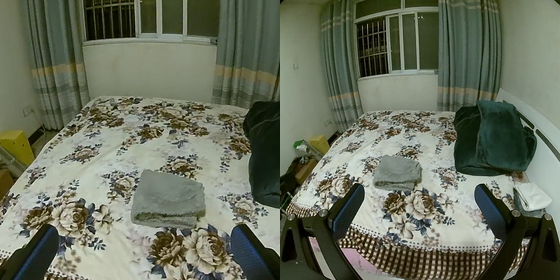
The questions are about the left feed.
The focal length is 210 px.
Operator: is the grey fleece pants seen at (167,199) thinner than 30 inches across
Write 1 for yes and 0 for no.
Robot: 1
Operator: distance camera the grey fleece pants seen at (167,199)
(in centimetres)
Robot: 83.8 centimetres, roughly.
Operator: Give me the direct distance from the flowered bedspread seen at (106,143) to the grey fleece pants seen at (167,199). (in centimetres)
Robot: They're about 53.0 centimetres apart.
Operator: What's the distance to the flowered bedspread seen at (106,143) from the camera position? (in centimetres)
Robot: The camera is 118.1 centimetres from the flowered bedspread seen at (106,143).
